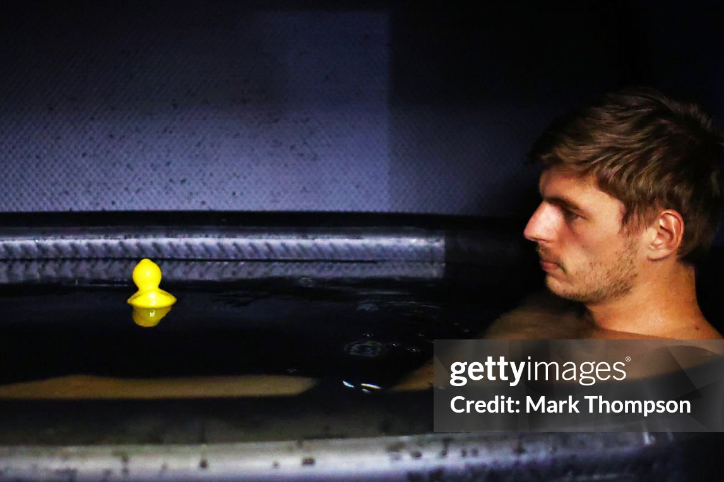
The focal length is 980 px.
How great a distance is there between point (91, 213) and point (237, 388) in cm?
134

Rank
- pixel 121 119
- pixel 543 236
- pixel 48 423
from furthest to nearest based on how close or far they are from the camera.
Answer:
pixel 121 119, pixel 543 236, pixel 48 423

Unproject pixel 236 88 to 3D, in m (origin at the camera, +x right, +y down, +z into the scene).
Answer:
(-0.39, -0.48, 3.03)

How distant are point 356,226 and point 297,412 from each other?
4.97ft

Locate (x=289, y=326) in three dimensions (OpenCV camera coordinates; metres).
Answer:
(-0.15, 0.17, 1.97)

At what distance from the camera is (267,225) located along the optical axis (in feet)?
8.10

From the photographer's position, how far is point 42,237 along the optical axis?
7.96 ft

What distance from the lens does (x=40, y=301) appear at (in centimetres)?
214

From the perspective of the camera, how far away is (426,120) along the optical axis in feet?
9.94

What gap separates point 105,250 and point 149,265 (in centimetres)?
45

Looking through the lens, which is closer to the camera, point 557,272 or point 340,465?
point 340,465

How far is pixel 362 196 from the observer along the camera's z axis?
3.04m

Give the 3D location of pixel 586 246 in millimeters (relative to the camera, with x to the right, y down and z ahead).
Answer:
(351, 9, 1555)

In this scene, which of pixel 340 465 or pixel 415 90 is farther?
pixel 415 90

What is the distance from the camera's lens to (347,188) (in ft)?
9.95

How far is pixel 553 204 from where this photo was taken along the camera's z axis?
1585 mm

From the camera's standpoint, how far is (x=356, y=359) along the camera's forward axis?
174 cm

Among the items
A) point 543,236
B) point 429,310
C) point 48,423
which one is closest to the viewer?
point 48,423

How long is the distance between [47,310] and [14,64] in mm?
1217

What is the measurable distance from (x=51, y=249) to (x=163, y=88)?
78 centimetres

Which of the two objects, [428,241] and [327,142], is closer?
[428,241]

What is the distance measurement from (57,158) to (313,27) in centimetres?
89

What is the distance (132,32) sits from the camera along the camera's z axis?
302 centimetres
